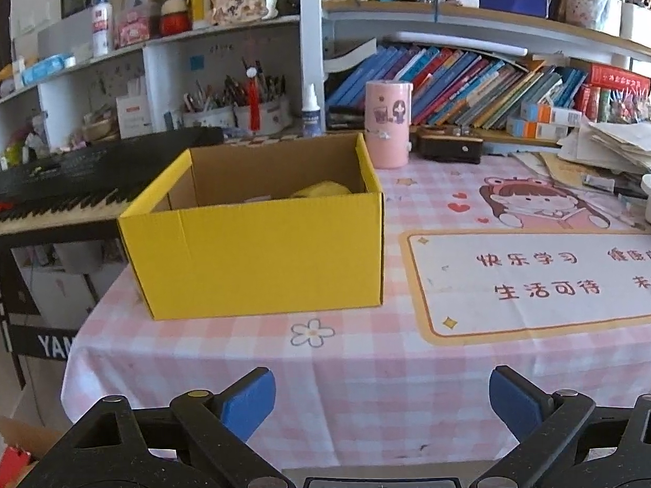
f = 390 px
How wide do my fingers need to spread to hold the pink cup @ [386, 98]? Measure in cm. 7.9 centimetres
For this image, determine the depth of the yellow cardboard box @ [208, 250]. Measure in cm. 31.7 centimetres
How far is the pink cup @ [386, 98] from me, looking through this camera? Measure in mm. 633 millimetres
